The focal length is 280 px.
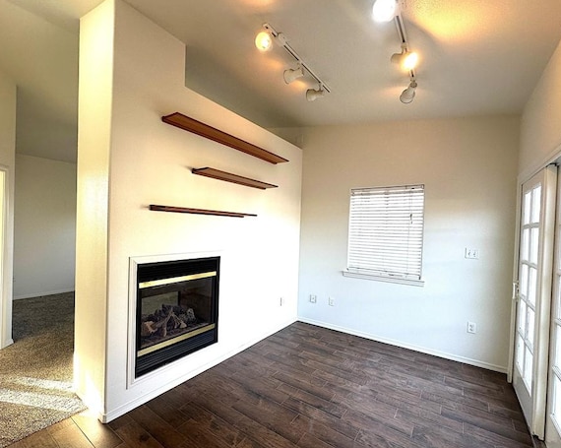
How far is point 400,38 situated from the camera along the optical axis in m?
2.12

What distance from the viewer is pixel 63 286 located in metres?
5.34

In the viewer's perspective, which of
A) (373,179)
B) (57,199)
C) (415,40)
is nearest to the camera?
(415,40)

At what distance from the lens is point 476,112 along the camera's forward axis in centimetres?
313

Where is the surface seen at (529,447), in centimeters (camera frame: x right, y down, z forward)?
(171, 154, 196)

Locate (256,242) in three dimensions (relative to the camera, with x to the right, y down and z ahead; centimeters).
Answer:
(-30, 23, 335)

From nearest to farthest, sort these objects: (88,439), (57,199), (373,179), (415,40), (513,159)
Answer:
(88,439) → (415,40) → (513,159) → (373,179) → (57,199)

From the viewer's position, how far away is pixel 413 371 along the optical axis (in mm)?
2918

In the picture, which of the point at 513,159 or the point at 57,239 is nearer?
the point at 513,159

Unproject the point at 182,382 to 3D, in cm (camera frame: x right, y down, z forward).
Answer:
(-89, 144, 244)

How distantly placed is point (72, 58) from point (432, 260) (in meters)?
4.35

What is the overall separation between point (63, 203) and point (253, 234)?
4578mm

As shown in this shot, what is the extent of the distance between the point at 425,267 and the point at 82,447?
3590mm

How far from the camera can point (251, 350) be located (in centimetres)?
318

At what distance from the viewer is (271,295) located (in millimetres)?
3657

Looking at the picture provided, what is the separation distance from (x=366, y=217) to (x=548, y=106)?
79.2 inches

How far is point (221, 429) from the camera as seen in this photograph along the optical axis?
1916 millimetres

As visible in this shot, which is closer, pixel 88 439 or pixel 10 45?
pixel 88 439

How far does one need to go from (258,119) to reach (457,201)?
2.80 meters

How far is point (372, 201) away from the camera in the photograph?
12.4 feet

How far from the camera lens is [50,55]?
2.47 m

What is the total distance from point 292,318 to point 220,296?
1.69m

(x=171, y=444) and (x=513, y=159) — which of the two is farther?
(x=513, y=159)
